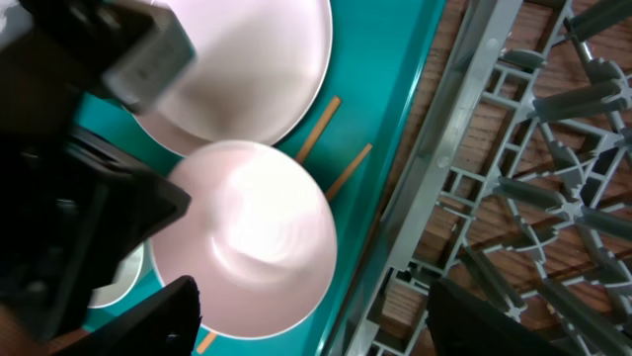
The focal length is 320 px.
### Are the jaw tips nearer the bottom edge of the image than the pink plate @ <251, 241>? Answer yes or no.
Yes.

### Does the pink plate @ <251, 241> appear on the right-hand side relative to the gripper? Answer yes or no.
No.

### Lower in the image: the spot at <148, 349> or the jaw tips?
The spot at <148, 349>.

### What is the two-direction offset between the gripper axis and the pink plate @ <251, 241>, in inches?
1.8 to the left, 2.8 down

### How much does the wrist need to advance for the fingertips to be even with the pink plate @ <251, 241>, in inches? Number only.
4.9

